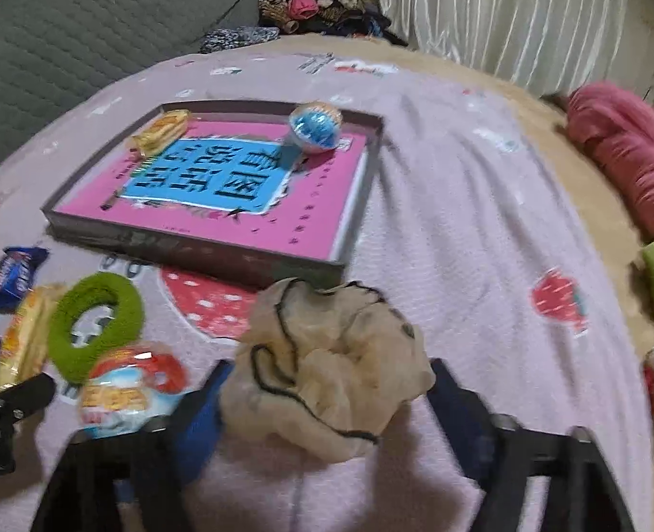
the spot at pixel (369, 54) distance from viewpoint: 81.4 centimeters
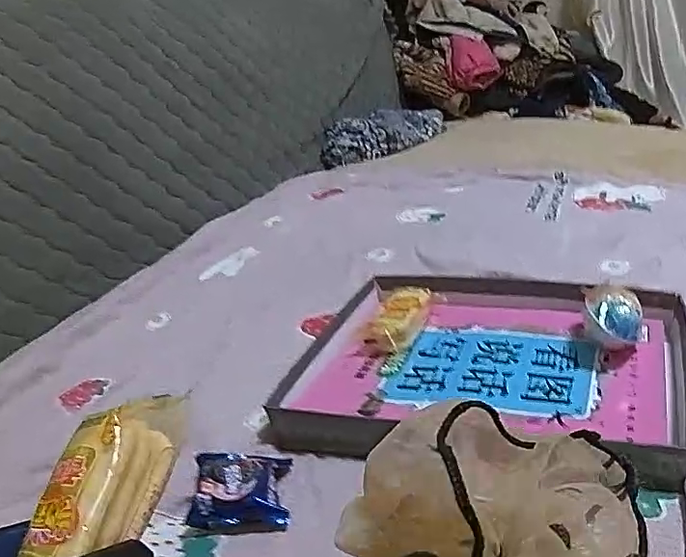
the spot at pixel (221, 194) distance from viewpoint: 116.0 centimeters
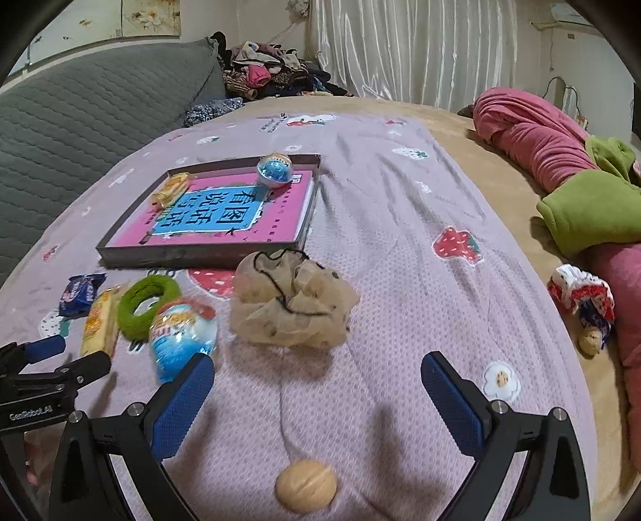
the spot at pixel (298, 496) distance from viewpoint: 8.6 centimeters
